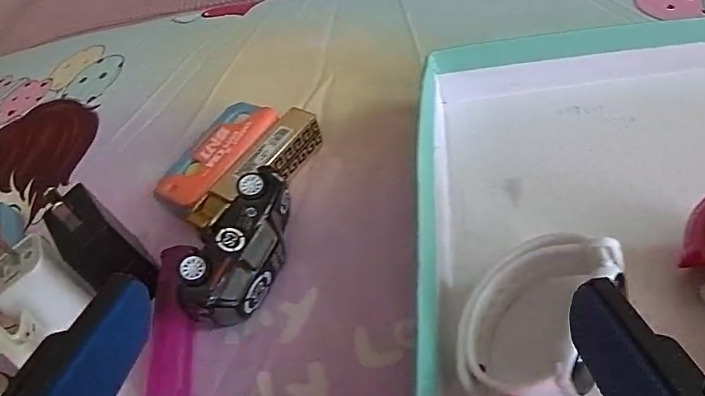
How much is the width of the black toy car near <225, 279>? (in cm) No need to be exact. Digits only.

3

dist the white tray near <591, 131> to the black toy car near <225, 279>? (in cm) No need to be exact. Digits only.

17

